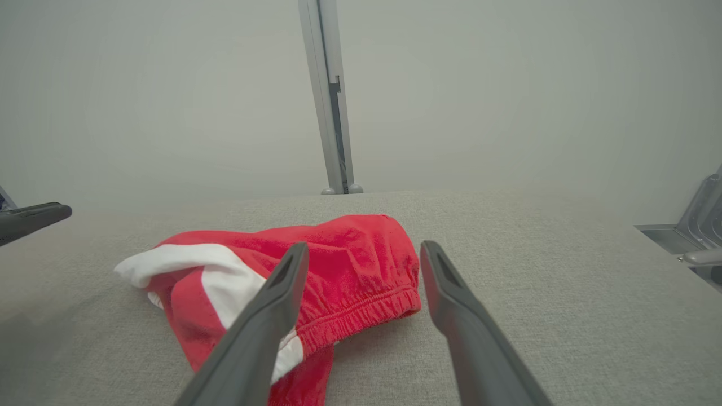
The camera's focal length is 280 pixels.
[request] I need to know which is nearer the camera, pixel <448, 387> or pixel <155, 18>. Answer in a sentence.
[reply] The nearer to the camera, of pixel <448, 387> and pixel <155, 18>, is pixel <448, 387>.
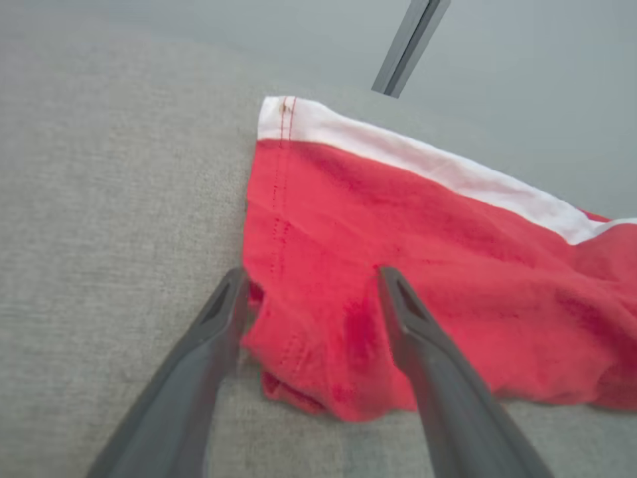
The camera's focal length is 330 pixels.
[request] I need to know which is nearer the camera, pixel <83, 152> or pixel <234, 291>. Answer in a sentence.
[reply] The nearer to the camera, of pixel <83, 152> and pixel <234, 291>, is pixel <234, 291>.
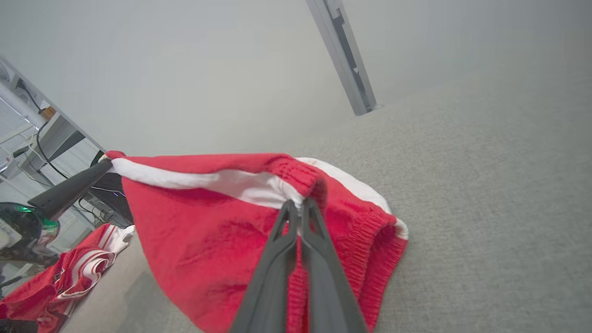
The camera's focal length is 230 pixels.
[request] I need to know which is nearer the camera, pixel <391, 165> or pixel <280, 26>. Answer in a sentence.
[reply] The nearer to the camera, of pixel <391, 165> and pixel <280, 26>, is pixel <391, 165>.
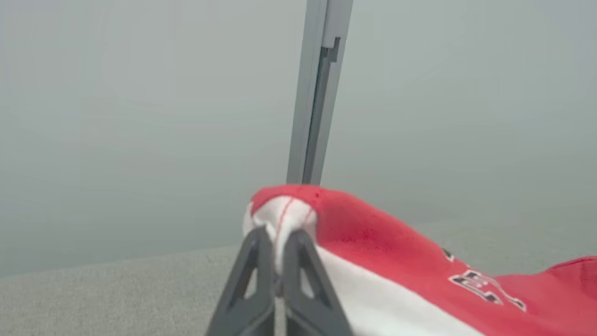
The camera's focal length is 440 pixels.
[request] I need to know which is nearer the camera, pixel <395, 331> or pixel <538, 14>. Answer in a sentence.
[reply] The nearer to the camera, of pixel <395, 331> and pixel <538, 14>, is pixel <395, 331>.
